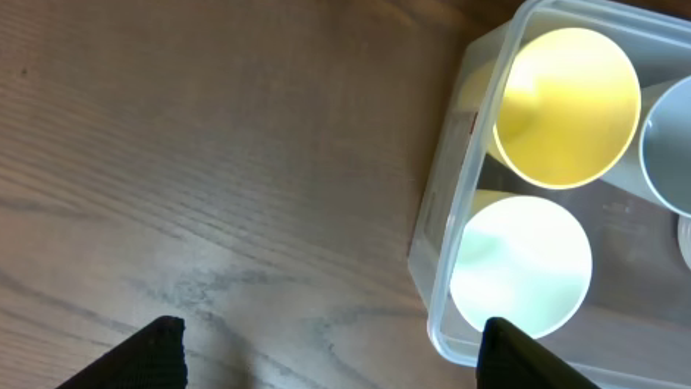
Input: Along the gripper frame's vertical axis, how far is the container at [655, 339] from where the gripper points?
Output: 19.5 cm down.
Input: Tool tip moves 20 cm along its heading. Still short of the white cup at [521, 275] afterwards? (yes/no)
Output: No.
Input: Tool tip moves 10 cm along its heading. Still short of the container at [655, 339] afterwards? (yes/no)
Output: Yes.
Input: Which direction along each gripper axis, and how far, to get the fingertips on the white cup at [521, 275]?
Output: 10.2 cm to the right, then 8.3 cm down, then 12.7 cm forward.
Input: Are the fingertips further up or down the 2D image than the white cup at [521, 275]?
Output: Down.
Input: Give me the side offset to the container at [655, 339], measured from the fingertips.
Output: 24.7 cm to the right.
